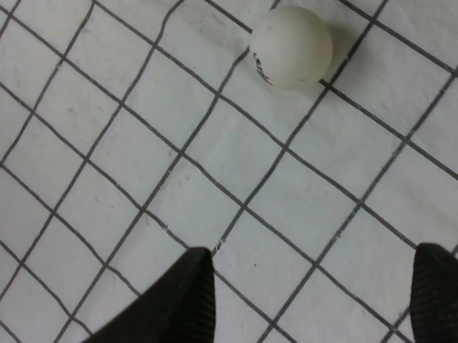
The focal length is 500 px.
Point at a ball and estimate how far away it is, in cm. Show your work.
Location: (292, 42)
Endpoints: (282, 7), (299, 86)
Span in the image = √((299 - 282)² + (86 - 7)²) = 81 px
Real span ≈ 3.7 cm
Depth = focal length · real span / span in the image = 500 · 3.7 / 81 = 22.8 cm
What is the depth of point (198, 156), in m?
0.274
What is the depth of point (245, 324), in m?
0.268
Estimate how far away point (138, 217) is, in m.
0.284
